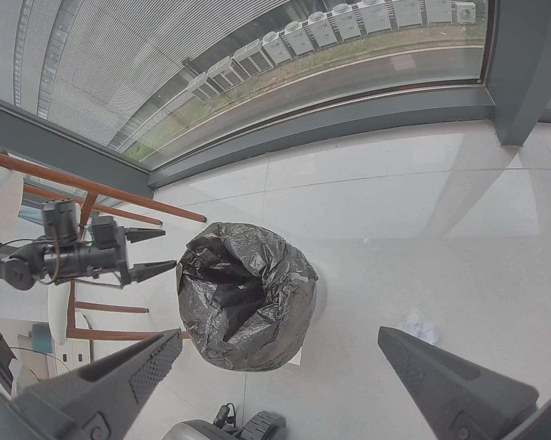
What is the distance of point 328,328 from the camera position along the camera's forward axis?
1.409 ft

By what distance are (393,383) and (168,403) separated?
868mm

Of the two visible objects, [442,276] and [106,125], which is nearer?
[442,276]

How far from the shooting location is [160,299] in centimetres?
78.6

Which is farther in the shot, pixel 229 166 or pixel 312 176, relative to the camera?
pixel 229 166

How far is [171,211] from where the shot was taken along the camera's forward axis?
2.093 ft

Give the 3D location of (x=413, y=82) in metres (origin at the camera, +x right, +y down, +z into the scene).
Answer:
(0.351, -0.360, 0.415)

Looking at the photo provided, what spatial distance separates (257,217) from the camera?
624 mm

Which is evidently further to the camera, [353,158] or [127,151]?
[127,151]

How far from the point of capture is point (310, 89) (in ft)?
1.74

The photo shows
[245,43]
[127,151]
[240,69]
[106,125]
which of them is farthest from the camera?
[127,151]

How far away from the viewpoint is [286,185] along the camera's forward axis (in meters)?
0.60

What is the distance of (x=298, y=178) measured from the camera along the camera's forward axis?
1.921 ft

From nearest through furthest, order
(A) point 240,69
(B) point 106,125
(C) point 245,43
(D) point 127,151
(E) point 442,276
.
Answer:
1. (E) point 442,276
2. (C) point 245,43
3. (A) point 240,69
4. (B) point 106,125
5. (D) point 127,151

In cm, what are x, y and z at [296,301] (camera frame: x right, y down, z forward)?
(2.7, 10.9, 26.2)

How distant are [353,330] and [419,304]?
0.15m

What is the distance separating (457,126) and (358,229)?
370 millimetres

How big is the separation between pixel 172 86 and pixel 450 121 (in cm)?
77.4

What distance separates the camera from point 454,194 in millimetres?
359

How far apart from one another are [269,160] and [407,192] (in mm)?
421

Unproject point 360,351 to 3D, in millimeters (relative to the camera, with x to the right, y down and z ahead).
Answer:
(185, 283, 377)

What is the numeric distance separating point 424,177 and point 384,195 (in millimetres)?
103

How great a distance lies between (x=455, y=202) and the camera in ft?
1.16
